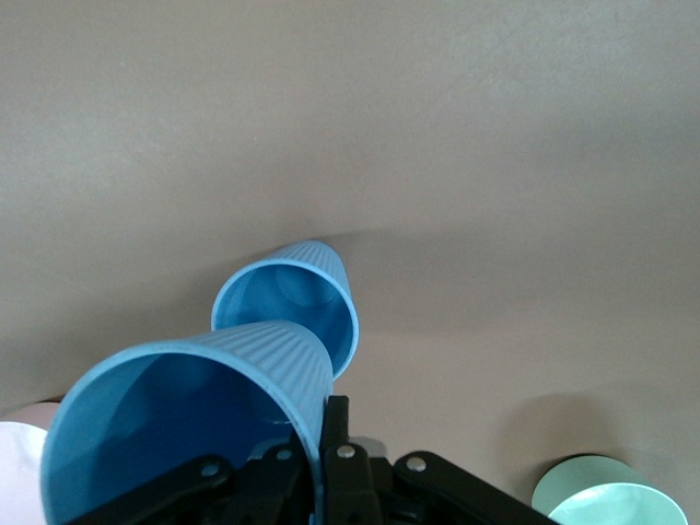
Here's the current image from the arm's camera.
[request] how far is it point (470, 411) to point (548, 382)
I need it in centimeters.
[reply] 7.0 centimeters
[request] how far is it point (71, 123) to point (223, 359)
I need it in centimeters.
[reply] 29.1 centimeters
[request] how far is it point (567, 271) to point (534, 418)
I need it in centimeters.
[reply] 13.4 centimeters
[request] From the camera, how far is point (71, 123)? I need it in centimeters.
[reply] 31.4 centimeters
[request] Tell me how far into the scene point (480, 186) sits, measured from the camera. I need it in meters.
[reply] 0.312 meters
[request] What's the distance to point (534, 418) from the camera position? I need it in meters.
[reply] 0.366 meters
